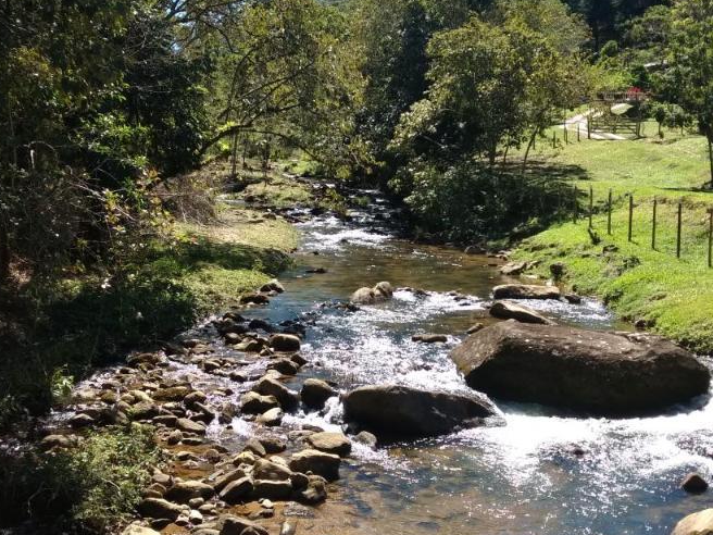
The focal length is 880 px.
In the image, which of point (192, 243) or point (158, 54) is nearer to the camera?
point (158, 54)

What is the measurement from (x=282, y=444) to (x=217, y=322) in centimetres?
807

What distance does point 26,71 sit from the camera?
13.7m

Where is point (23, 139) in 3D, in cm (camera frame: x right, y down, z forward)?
(-579, -222, 1529)

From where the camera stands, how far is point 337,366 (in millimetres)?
18295

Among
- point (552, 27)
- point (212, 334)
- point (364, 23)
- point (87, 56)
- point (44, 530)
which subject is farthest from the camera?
point (552, 27)

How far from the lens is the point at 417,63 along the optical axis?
49651mm

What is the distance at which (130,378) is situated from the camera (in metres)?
16.4

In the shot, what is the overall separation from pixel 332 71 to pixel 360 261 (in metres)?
6.79

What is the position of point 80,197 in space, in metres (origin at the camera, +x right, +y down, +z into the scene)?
(-4.93, -1.26, 15.79)

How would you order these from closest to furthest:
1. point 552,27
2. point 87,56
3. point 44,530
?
point 44,530
point 87,56
point 552,27

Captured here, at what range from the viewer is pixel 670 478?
13161 mm

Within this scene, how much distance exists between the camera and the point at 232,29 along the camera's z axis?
95.1ft

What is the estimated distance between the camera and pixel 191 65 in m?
25.5

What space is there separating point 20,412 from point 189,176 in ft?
58.1

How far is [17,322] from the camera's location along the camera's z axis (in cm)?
1731

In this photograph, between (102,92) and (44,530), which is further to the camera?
(102,92)

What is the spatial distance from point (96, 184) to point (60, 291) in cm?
248

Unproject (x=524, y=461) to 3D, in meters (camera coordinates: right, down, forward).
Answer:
(2.62, 3.03, 13.86)

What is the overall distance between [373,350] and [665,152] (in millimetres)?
34915

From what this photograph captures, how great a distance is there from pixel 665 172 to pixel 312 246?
1939 centimetres

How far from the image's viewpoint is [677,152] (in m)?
48.4

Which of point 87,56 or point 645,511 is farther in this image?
point 87,56
